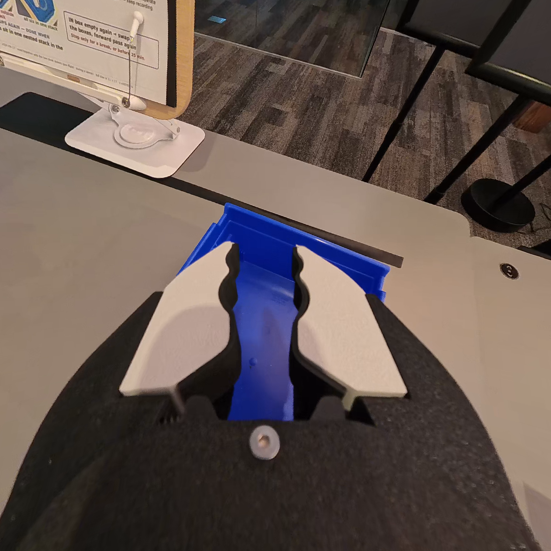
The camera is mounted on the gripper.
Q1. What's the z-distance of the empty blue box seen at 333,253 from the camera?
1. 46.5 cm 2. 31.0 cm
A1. 2

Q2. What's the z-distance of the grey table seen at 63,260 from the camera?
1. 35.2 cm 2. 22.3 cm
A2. 1

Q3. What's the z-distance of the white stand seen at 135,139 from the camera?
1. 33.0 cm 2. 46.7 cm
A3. 2

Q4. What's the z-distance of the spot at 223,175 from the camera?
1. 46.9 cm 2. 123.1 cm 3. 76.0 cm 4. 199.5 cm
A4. 1

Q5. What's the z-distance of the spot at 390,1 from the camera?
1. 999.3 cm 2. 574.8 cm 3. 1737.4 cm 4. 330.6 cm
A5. 4

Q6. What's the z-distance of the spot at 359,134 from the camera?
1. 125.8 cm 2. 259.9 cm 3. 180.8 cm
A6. 3

